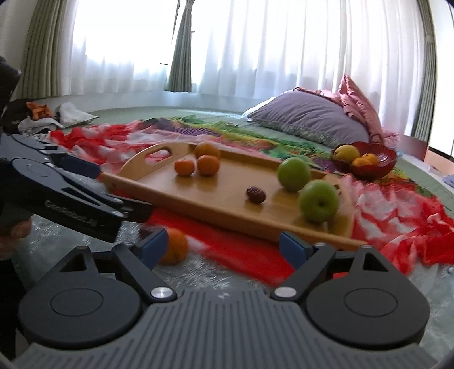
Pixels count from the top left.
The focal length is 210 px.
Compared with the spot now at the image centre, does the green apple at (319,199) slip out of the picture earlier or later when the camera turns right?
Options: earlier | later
later
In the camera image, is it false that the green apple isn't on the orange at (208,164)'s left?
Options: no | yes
no
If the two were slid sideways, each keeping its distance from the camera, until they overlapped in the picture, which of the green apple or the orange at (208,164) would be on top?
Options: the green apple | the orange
the green apple
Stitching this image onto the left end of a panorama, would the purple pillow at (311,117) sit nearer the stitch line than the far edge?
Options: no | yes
yes
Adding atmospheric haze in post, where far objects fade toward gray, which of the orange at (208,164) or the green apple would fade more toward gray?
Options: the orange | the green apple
the orange
